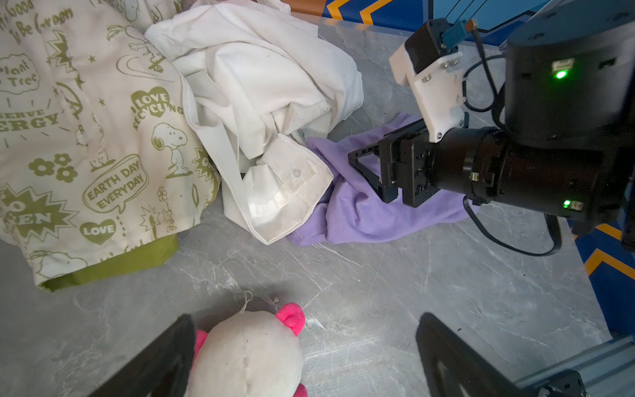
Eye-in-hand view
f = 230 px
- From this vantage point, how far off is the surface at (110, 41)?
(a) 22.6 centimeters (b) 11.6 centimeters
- a
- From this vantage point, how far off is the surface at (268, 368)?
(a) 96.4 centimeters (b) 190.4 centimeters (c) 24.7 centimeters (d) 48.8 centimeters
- c
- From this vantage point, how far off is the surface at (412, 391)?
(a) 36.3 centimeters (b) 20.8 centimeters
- a
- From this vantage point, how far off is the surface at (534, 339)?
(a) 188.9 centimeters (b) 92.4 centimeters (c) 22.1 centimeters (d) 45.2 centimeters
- d
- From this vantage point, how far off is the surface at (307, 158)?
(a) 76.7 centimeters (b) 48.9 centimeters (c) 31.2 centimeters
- c
